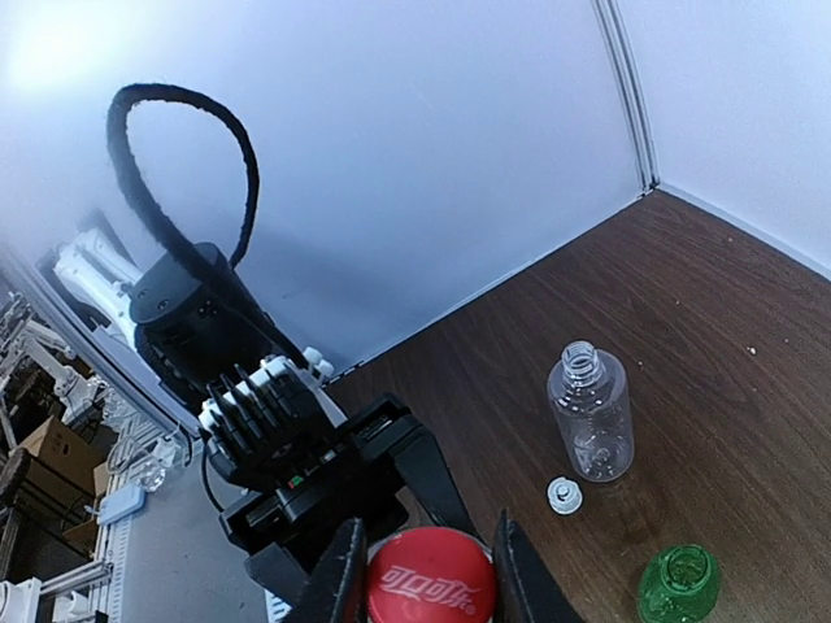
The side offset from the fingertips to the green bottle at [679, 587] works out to 14.5 cm to the right.
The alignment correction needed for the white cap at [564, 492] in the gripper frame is 13.5 cm to the right and 23.0 cm down.
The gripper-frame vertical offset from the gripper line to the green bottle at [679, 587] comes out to 13.3 cm down.
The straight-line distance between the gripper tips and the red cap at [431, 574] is 1.7 cm.
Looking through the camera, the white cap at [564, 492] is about 38.7 cm away.
